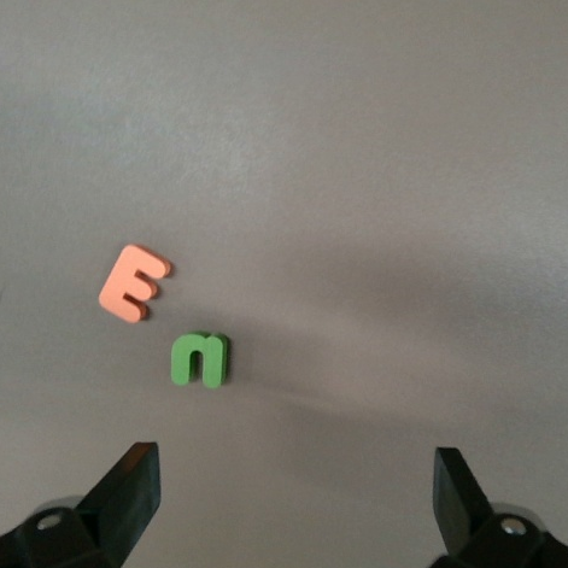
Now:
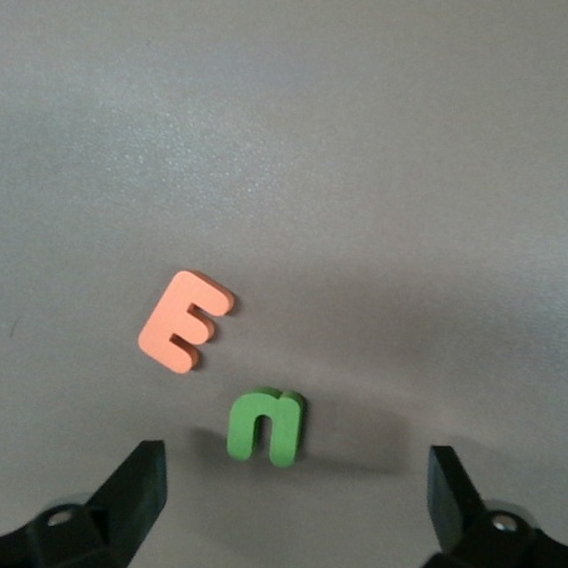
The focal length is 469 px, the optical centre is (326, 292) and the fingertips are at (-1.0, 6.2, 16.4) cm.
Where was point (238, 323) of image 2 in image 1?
[174, 284]
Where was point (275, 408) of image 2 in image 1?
[204, 345]
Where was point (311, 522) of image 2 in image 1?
[239, 428]
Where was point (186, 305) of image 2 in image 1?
[133, 271]
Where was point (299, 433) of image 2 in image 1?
[225, 363]
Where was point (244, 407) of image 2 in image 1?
[181, 345]
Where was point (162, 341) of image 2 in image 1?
[117, 299]
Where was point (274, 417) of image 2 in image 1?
[204, 352]
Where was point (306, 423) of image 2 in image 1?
[230, 356]
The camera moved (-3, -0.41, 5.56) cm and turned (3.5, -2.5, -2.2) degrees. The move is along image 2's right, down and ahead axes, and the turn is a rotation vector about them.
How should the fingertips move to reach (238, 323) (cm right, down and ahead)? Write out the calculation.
Same point in image 1: (174, 284)
Lens distortion: small
With the camera's turn undone = (174, 284) rotated by (-3.5, 2.5, 2.2) degrees = (196, 307)
Parallax in x = 196 - 238 = -42 px
Pixels from centre = 196 - 326 = -130 px
Depth = (focal length * move right - pixels from centre * move ahead) / parallax = (469 * (-3) - (-130) * 5.56) / (-42) = (-1407 - (-722.8)) / (-42) = -684.2 / (-42) = 16.3 cm
Right of the camera = (x - centre x) * depth / focal length = (238 - 326) * 16.3 / 469 = -3.1 cm
Down from the camera = (y - centre y) * depth / focal length = (323 - 292) * 16.3 / 469 = 1.1 cm
Offset = (right, down, depth) - fingertips = (-3.1, 1.1, 16.3) - (-1.0, 6.2, 16.4) = (-2.1, -5.1, -0.1) cm
Between the fingers? no
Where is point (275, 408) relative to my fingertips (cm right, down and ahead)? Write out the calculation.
Same point in image 1: (204, 345)
Lens distortion: small
With the camera's turn undone = (204, 345) rotated by (-3.5, 2.5, 2.2) degrees = (222, 369)
Parallax in x = 222 - 275 = -53 px
Pixels from centre = 222 - 326 = -104 px
Depth = (focal length * move right - pixels from centre * move ahead) / parallax = (469 * (-3) - (-104) * 5.56) / (-53) = (-1407 - (-578.24)) / (-53) = -828.76 / (-53) = 15.6 cm
Right of the camera = (x - centre x) * depth / focal length = (275 - 326) * 15.6 / 469 = -1.7 cm
Down from the camera = (y - centre y) * depth / focal length = (408 - 292) * 15.6 / 469 = 3.9 cm
Offset = (right, down, depth) - fingertips = (-1.7, 3.9, 15.6) - (-1.0, 6.2, 16.4) = (-0.7, -2.3, -0.8) cm
Between the fingers? no
